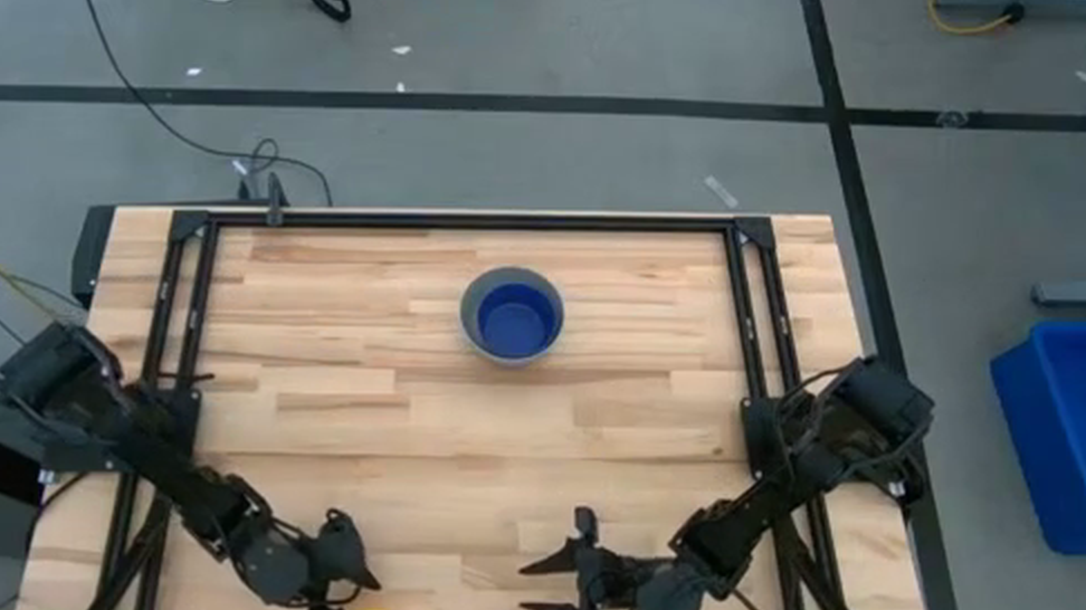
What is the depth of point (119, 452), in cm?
68.9
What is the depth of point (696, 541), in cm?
80.5
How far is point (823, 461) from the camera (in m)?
0.667
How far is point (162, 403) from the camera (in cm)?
93.6
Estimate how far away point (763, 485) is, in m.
0.719
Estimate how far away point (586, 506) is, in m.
0.876
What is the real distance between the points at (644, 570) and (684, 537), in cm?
6.0
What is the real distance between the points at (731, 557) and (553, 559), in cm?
20.8
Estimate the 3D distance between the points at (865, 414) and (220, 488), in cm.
66.5
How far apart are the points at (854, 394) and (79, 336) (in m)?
0.735
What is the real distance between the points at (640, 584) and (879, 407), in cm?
32.6
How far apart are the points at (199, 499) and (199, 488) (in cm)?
1.3
